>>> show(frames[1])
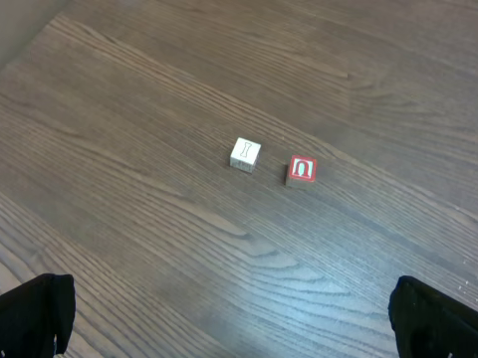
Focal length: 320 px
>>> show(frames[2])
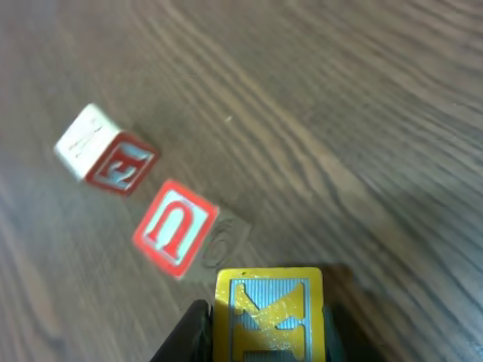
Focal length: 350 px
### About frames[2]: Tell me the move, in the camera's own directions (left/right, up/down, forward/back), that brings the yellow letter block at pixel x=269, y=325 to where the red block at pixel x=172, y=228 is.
Left 3.8 cm, then up 2.1 cm, then forward 4.2 cm

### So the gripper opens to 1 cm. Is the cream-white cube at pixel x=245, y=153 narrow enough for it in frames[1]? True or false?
False

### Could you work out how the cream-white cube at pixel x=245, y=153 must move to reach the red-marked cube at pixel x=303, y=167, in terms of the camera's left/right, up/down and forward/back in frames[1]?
Right 6.8 cm, then down 1.7 cm, then back 1.0 cm

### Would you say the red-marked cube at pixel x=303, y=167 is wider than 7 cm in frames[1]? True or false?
False

